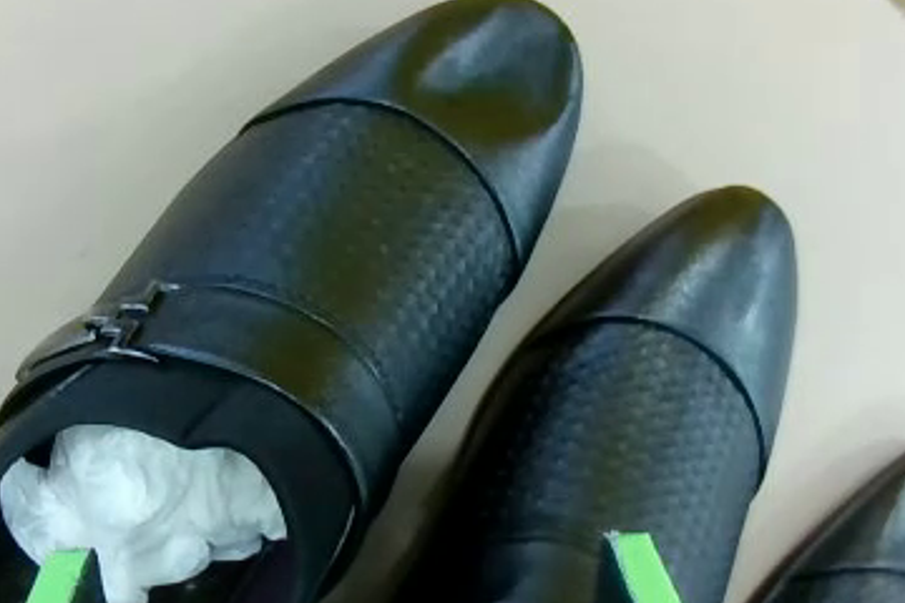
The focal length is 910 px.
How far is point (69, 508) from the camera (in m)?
0.179
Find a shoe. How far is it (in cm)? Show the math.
Location: (312, 295)
Edge pixels: (102, 301), (393, 475)
Apparent size = √((393 − 102)² + (475 − 301)²) = 339 px
Actual size ≈ 7.4 cm
Distance = focal length × actual size / apparent size = 910 × 7.4 / 339 = 19.9 cm
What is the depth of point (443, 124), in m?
0.232
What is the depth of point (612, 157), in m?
0.286
